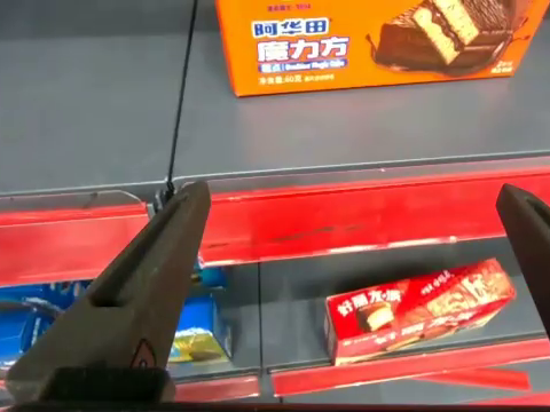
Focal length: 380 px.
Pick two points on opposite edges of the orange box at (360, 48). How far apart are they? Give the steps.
Real span ≈ 17.6 cm
Opposite edges: (224, 48), (526, 48)
Span in the image = 526 − 224 = 302 px
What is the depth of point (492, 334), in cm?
51.8
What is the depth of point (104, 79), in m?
0.226
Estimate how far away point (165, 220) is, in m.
0.099
